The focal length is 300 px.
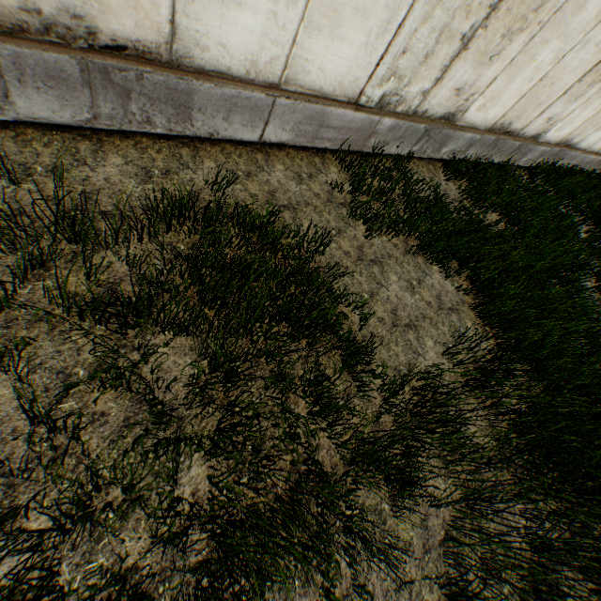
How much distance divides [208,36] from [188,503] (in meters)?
3.93

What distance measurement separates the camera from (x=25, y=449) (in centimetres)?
195

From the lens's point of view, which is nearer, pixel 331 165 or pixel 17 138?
pixel 17 138

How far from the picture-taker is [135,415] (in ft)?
7.45

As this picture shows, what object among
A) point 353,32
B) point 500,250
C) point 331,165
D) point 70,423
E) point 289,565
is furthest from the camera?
point 500,250

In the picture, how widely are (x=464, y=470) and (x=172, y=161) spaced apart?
459 cm

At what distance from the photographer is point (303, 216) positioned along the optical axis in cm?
400

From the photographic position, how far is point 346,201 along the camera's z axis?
4547 millimetres

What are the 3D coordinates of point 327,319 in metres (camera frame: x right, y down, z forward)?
(0.26, 0.19, 2.97)

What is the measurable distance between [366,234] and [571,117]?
6.84 metres

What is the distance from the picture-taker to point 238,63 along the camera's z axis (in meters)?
3.06

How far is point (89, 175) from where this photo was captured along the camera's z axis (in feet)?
9.73

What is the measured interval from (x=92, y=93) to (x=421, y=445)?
454 centimetres

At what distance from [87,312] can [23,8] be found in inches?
87.2

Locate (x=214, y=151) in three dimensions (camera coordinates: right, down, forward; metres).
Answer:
(-1.10, -1.90, 3.83)

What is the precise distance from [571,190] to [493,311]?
719 cm

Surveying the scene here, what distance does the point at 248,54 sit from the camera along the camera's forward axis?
119 inches

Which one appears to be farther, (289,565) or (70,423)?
(289,565)

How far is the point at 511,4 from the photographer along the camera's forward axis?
3.70 metres

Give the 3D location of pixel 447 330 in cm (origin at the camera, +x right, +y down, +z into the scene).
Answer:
(207, 42, 422)

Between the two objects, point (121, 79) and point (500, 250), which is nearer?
point (121, 79)

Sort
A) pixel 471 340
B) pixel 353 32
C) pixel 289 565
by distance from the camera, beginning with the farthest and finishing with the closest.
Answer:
pixel 471 340
pixel 353 32
pixel 289 565

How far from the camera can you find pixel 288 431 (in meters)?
2.64
